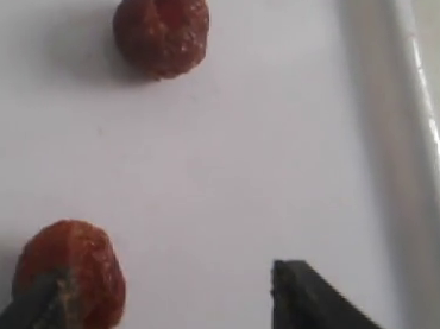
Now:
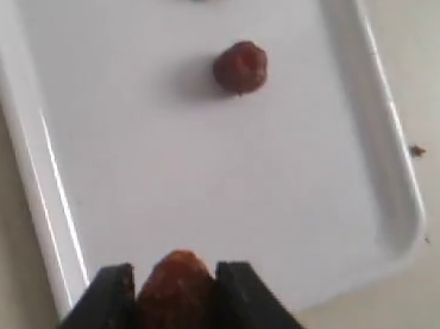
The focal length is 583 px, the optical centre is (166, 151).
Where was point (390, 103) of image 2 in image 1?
[430, 121]
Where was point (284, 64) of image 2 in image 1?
[251, 37]
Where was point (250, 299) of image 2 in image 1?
on the gripper
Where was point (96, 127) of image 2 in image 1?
out of view
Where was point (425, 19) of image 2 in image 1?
out of view
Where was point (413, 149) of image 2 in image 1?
out of view
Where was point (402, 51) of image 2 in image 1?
out of view
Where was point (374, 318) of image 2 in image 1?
out of view
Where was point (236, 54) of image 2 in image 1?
out of view
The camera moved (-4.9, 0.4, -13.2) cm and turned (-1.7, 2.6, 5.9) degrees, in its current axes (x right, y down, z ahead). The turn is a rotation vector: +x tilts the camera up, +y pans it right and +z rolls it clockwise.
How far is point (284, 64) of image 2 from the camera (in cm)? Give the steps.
Match in image 1: (251, 37)
Lens distortion: small
Corrected for the turn = (251, 37) rotated by (1.7, -2.6, -5.9) degrees = (212, 13)
Shift in x = 212 − 284 = -72 px
Pixels from centre = 212 − 166 = 46 px
Depth = (focal length × move right − pixels from centre × move ahead) / shift = (583 × (-4.9) − 46 × (-13.2)) / (-72) = (-2856.7 − (-607.2)) / (-72) = -2249.5 / (-72) = 31.2 cm
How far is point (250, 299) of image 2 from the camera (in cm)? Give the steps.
Match in image 1: it moves with the camera, so can't triangulate
Depth by eye ≈ 9.7 cm
